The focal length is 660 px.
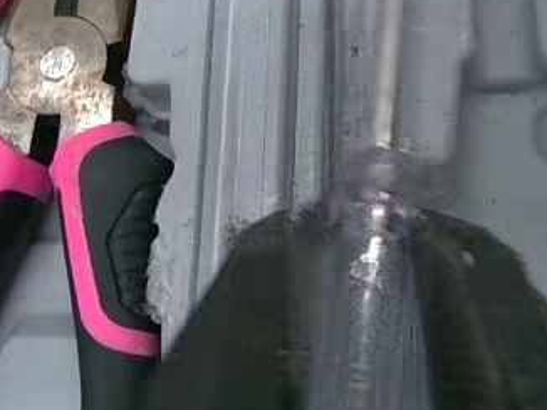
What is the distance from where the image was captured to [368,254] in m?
0.107

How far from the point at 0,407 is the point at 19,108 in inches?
2.23

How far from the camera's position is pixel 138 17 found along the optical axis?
0.434 ft

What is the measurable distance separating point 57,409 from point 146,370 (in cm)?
1.9

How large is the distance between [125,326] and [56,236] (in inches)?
1.10

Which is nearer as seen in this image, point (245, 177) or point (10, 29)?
point (245, 177)

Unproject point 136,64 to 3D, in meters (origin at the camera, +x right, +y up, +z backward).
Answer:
(-0.027, 0.028, -0.129)

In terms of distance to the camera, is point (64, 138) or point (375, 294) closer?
point (375, 294)

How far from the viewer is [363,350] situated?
10.3cm

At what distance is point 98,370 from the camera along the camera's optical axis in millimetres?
115

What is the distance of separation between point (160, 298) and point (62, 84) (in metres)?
0.049

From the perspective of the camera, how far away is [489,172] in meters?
0.114

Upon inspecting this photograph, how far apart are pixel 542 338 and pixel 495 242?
19 mm

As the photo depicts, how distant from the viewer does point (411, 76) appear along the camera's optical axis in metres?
0.114

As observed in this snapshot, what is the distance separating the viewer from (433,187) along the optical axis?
0.359 feet

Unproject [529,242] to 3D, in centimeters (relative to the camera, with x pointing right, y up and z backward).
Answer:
(4.3, -0.6, -11.0)

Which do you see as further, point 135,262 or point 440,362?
point 135,262

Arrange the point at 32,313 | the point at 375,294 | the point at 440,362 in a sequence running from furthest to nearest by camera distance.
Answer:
the point at 32,313 > the point at 375,294 > the point at 440,362

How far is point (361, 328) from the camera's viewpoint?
104 mm

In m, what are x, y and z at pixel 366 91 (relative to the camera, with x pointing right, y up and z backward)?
(0.016, 0.020, -0.115)

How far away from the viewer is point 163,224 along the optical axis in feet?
0.392

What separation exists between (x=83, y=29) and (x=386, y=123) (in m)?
0.067

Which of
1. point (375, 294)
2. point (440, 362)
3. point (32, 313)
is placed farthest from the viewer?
point (32, 313)
